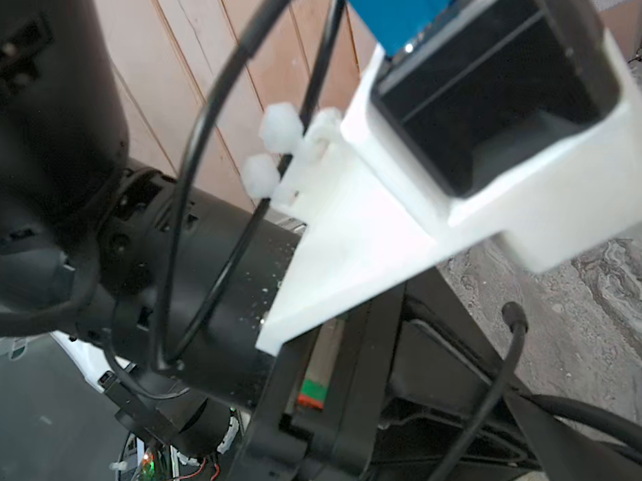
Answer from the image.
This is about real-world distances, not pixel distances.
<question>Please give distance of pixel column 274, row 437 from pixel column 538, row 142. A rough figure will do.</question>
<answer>3 inches.</answer>
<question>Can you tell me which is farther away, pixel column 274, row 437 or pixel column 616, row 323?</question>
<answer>Pixel column 616, row 323.</answer>
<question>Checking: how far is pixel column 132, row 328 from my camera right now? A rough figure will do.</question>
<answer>5 inches.</answer>
